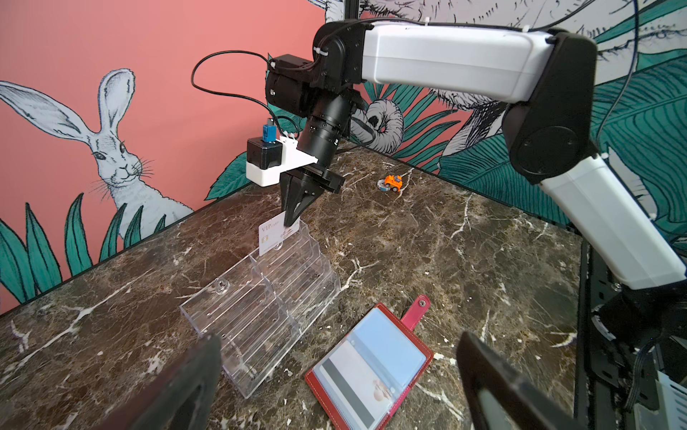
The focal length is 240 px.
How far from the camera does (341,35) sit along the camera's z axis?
26.9 cm

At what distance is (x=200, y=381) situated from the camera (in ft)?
0.272

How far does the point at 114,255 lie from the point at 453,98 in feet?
2.820

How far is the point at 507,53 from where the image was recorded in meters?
0.226

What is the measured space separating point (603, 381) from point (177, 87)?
82.9 cm

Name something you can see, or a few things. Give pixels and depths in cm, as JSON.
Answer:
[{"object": "small orange toy car", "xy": [393, 182], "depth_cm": 63.3}]

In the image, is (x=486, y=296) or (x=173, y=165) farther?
(x=173, y=165)

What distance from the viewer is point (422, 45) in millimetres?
250

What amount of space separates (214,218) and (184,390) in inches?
20.74

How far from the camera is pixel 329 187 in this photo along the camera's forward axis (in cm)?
36.5

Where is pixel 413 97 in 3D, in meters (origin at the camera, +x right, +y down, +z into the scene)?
(0.228, -0.313, 0.722)

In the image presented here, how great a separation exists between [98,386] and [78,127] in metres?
0.364

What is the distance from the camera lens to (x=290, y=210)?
0.359 m

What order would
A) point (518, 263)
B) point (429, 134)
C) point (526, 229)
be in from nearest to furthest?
point (518, 263), point (526, 229), point (429, 134)

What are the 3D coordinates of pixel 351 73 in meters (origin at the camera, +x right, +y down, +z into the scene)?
(0.017, -0.151, 0.289)

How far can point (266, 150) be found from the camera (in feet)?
0.858

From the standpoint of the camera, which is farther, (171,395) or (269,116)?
(269,116)

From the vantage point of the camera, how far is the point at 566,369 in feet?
1.138
